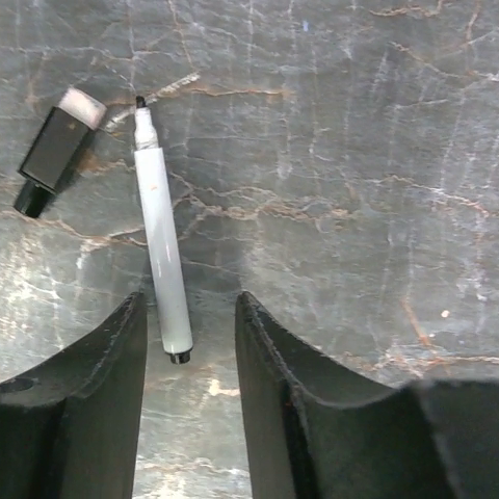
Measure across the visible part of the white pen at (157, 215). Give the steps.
Real span ≈ 8.9 cm
Opposite edges: (139, 96), (180, 362)
Apparent span = √((180 - 139)² + (362 - 96)²) = 269 px
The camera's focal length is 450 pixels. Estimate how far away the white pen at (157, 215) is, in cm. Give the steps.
Distance = focal length · real span / apparent span = 450 · 8.9 / 269 = 14.9 cm
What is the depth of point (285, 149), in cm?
14.6
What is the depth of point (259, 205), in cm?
15.0
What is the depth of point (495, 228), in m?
0.157
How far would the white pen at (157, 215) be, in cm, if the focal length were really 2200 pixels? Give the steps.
Distance = focal length · real span / apparent span = 2200 · 8.9 / 269 = 72.8 cm
